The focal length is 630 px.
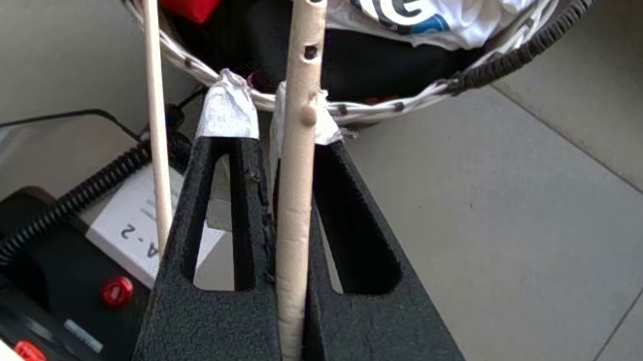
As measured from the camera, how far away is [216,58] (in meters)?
0.55

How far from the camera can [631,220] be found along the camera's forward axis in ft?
2.90

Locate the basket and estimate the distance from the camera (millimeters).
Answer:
(557, 24), 443 millimeters

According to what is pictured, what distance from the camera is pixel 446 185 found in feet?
2.80

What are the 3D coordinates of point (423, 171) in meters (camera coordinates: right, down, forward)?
(0.127, -0.014, 0.850)

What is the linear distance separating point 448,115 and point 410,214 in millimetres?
139

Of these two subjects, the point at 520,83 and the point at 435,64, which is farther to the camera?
the point at 520,83

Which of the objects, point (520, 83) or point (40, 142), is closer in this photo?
point (40, 142)

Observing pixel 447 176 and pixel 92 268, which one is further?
pixel 447 176

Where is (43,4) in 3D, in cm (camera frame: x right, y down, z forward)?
(-38.4, -24.4, 80.9)

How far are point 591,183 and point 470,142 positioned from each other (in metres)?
0.16

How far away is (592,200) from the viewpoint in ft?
2.88

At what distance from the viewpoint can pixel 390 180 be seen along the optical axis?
2.770 feet

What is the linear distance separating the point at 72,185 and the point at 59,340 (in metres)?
0.19

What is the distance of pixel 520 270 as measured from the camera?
86.0 cm

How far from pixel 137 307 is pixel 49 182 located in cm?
14.2

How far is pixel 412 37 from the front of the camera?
0.51 metres

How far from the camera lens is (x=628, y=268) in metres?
0.88
